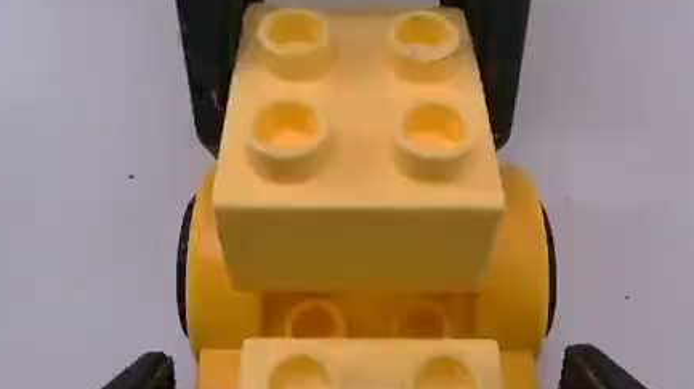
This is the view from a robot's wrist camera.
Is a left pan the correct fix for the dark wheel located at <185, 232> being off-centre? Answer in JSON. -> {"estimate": "yes"}
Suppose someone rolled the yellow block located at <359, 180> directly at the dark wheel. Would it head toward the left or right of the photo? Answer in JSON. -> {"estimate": "left"}
